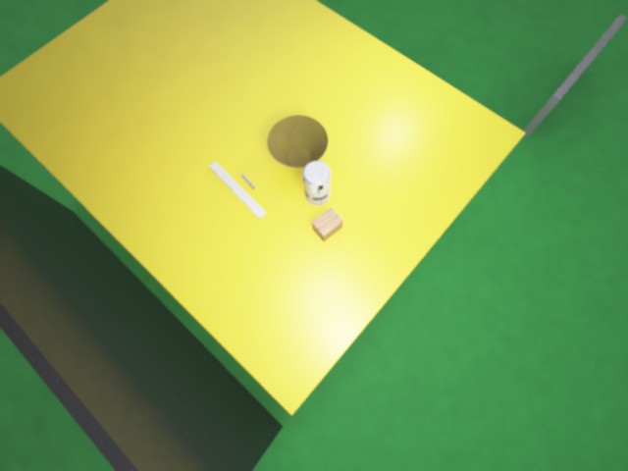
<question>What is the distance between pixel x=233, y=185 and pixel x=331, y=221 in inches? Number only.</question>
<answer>11.3</answer>
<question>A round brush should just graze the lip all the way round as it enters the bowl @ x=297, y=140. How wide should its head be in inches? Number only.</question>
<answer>6.0</answer>
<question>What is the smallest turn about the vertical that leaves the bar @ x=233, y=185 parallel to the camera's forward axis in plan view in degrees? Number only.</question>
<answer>40</answer>
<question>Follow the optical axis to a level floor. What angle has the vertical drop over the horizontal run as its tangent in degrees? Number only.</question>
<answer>70</answer>
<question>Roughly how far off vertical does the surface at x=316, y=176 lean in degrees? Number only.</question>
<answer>90</answer>
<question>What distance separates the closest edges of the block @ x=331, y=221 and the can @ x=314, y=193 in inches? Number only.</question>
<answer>1.3</answer>
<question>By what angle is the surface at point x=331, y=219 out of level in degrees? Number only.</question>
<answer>0</answer>
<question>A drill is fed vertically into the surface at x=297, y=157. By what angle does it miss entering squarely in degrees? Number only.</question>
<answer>0</answer>
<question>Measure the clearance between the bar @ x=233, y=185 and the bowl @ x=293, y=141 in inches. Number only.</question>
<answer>4.7</answer>
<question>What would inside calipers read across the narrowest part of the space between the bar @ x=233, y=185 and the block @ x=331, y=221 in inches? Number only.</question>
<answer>5.0</answer>
